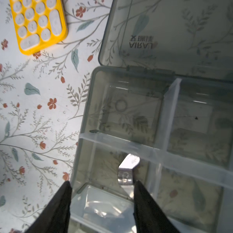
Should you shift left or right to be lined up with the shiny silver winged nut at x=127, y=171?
I'd say right.
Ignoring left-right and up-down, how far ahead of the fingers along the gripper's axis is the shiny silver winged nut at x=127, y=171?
Around 3.8 centimeters to go.
